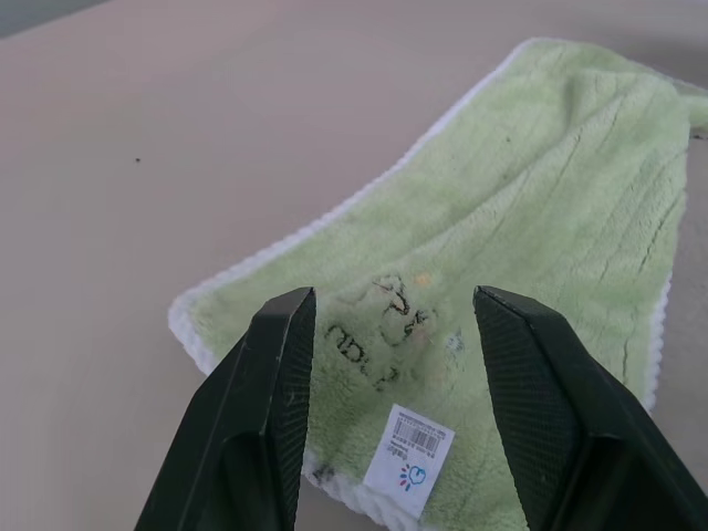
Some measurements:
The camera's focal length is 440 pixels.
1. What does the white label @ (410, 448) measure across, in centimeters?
2 cm
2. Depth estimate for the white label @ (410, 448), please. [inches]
5 in
